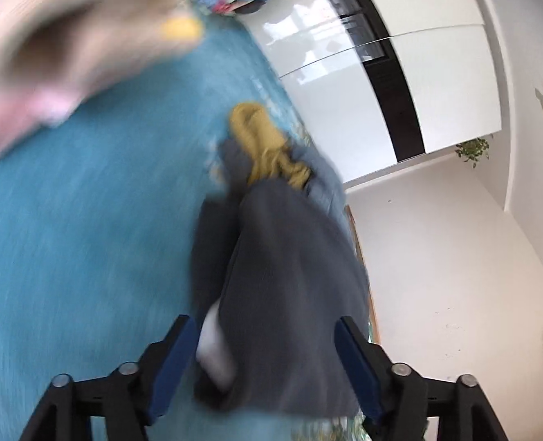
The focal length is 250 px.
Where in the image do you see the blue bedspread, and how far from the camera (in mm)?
(54, 229), 106 mm

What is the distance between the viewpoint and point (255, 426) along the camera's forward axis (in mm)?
184

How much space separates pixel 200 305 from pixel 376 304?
251.6 centimetres

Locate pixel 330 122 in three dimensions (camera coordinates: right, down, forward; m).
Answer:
(0.442, -0.737, 1.771)

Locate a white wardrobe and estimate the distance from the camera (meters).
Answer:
(401, 66), 1.404 meters

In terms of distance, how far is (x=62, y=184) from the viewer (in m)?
0.119

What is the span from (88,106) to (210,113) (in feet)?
0.770

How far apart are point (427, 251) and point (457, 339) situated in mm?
1018

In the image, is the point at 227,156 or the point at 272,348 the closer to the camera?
the point at 272,348

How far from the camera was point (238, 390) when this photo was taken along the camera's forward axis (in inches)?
5.77

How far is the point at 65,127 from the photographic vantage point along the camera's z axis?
0.129m

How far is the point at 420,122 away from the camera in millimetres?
1699

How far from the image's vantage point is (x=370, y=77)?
4.953ft

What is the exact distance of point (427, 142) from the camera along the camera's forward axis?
5.929ft

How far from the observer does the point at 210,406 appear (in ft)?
0.507

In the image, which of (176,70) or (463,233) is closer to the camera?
(176,70)

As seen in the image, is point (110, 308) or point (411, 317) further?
point (411, 317)

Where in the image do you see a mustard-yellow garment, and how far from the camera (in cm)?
(262, 143), 35.6 cm

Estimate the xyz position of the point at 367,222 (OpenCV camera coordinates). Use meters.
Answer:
(1.214, 0.005, 3.051)

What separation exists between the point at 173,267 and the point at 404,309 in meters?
2.508

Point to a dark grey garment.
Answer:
(283, 257)
